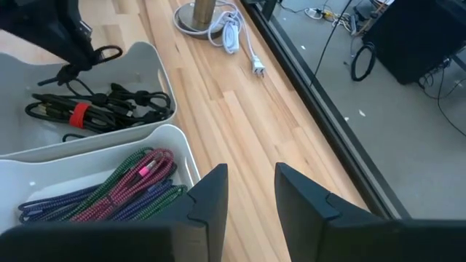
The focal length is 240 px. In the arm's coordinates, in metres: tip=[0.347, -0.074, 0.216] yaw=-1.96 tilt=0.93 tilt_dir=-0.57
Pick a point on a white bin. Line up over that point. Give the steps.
White bin: at (33, 181)
Going straight down, the gripper lands at: (197, 238)
Gap right in the image ~ -0.190 m
Gap up in the image ~ 0.046 m
Image right, in the arm's axes = (cos(yaw), sin(yaw)) = (cos(-1.96), sin(-1.96)) = (-0.379, -0.925)
Image up, in the arm's axes = (-sin(yaw), cos(yaw)) = (0.925, -0.379)
Move = gap right * image right + gap up * image up = -0.190 * (-0.379, -0.925) + 0.046 * (0.925, -0.379) = (0.115, 0.158) m
New position = tip + move = (0.347, -0.074) + (0.115, 0.158) = (0.462, 0.084) m
Length of the move = sqrt(0.115**2 + 0.158**2) = 0.195 m
Lined up already (within 0.02 m)? 0.195 >= 0.02, so no
